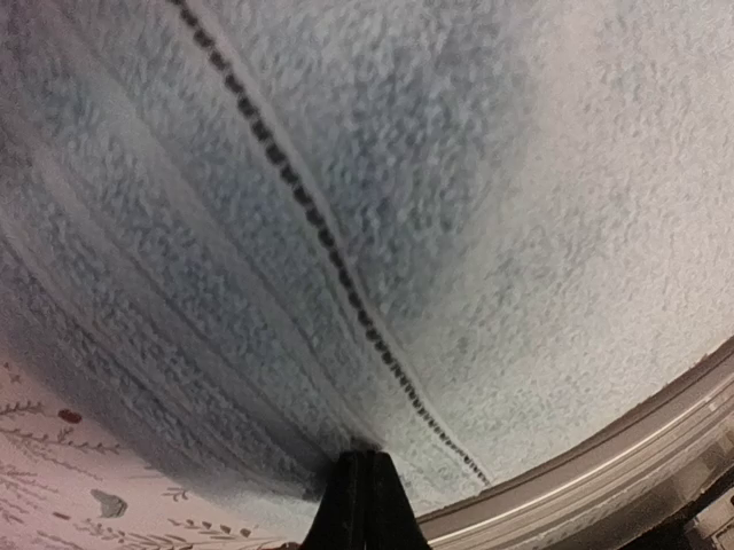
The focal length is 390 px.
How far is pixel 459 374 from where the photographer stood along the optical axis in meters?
0.081

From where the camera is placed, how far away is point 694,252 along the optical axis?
0.077 metres

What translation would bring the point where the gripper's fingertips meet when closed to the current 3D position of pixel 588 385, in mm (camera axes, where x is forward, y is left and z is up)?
(3, -65, 18)

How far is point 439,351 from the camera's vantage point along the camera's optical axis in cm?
7.7

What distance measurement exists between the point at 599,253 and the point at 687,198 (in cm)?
3.0

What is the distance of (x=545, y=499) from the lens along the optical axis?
15.1cm

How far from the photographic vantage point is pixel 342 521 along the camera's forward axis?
62 mm

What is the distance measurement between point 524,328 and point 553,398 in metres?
0.034

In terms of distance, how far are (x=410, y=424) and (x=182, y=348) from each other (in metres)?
0.054

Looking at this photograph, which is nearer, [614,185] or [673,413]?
[614,185]

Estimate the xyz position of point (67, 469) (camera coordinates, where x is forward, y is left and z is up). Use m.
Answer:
(0.085, 0.091, -0.061)

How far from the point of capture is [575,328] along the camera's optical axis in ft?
0.267

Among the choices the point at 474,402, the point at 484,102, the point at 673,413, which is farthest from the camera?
the point at 673,413

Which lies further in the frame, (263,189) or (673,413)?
(673,413)

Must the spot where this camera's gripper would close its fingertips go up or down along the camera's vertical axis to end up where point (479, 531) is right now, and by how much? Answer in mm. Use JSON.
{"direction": "down", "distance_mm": 75}

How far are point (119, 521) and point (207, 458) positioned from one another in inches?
2.90

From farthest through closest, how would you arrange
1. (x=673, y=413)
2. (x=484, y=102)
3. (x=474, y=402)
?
(x=673, y=413)
(x=474, y=402)
(x=484, y=102)

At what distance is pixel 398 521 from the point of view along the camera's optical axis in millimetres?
62

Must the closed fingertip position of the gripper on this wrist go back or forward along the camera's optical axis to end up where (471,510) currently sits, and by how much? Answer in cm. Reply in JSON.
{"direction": "forward", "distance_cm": 4.9}

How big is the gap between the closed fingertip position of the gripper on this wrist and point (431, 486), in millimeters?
29

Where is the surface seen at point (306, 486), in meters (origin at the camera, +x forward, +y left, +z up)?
(0.096, 0.016, -0.060)

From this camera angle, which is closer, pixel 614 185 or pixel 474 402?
pixel 614 185

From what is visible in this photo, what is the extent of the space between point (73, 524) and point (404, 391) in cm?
15.3

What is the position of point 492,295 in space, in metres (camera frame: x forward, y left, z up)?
(0.071, -0.024, -0.005)

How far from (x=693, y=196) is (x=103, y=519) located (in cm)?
21.2

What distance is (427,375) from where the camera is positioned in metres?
0.080

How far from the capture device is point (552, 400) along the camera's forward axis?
0.314 ft
